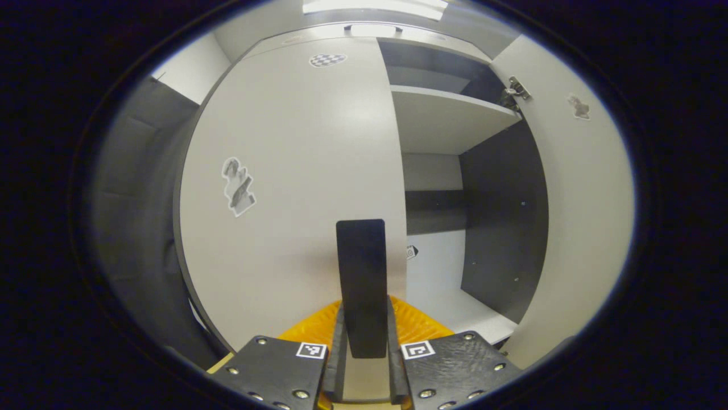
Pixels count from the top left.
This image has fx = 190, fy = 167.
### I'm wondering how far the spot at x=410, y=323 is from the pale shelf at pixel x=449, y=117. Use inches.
13in

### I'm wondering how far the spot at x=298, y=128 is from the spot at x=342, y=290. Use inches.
7in

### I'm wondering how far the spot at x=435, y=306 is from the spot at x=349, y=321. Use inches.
17in

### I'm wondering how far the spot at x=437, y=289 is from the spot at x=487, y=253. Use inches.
8in

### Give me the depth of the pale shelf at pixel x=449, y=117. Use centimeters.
25cm

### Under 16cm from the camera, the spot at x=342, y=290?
Yes

